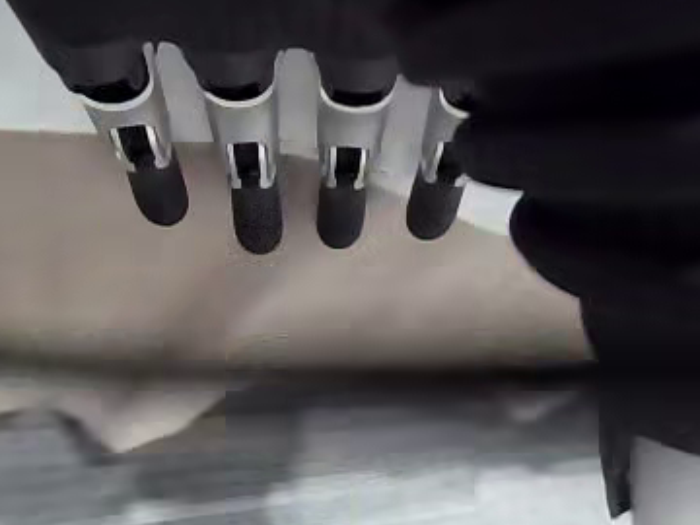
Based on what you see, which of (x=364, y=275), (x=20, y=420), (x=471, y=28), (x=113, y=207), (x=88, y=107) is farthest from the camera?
(x=20, y=420)

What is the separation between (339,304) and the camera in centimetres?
23.7

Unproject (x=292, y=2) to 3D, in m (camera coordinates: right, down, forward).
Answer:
(-0.007, -0.030, 0.071)

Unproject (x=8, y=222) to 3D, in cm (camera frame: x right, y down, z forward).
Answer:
(-7.8, -0.9, 13.9)

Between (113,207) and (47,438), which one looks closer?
(113,207)

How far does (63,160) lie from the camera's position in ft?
0.407

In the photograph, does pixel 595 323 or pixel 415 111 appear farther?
pixel 415 111

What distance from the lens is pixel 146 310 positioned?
0.747 ft

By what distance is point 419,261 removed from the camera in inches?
8.42

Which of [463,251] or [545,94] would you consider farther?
[463,251]

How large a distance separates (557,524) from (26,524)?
0.557 meters

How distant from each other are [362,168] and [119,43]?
7.1cm

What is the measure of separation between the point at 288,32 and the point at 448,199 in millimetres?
82

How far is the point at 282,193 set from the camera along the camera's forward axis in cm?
16.9

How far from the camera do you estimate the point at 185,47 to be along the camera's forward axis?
0.078 metres

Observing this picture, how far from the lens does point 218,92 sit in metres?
0.115

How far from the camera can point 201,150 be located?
0.154 meters

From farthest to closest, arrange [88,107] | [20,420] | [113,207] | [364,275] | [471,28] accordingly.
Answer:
[20,420]
[364,275]
[113,207]
[88,107]
[471,28]

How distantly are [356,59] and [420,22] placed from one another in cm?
2.4

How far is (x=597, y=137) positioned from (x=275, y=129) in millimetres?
84

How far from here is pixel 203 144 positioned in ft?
0.512

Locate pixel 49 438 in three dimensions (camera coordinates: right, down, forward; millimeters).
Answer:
(-255, 150, 494)

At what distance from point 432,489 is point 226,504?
0.225 metres
